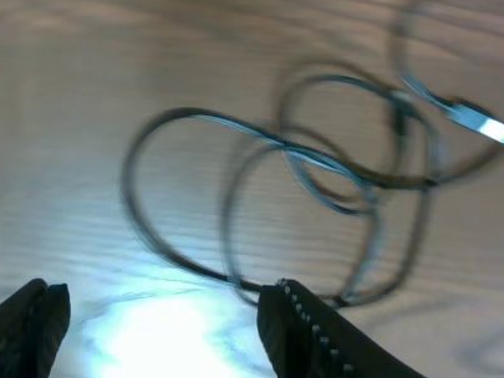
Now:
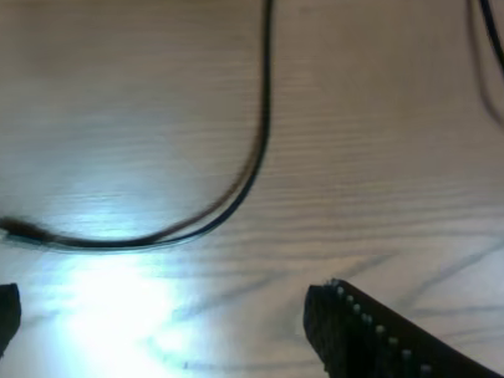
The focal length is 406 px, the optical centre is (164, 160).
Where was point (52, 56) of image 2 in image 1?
[190, 92]
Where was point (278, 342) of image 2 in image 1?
hidden
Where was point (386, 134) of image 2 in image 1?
[452, 185]
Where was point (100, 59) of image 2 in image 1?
[223, 97]
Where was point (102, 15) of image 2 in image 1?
[229, 67]
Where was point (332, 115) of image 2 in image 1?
[403, 161]
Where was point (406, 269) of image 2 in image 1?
[475, 317]
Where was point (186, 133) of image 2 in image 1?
[280, 160]
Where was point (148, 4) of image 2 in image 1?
[262, 63]
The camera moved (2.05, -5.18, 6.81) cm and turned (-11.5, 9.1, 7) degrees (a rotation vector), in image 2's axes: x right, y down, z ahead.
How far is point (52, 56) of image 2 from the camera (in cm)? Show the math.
In image 1: (190, 92)
Lens distortion: small
Corrected for the turn = (190, 92) rotated by (11.5, -9.1, -7) degrees = (111, 5)
Parallax in x = 111 - 52 = 59 px
Pixels from centre = 111 - 164 = -53 px
Depth = (focal length * move right - pixels from centre * move ahead) / parallax = (406 * 2.05 - (-53) * 6.81) / 59 = (832.3 - (-360.93)) / 59 = 1193.23 / 59 = 20.2 cm
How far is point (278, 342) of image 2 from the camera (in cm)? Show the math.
In image 1: hidden, so can't triangulate
Depth ~ 28.1 cm
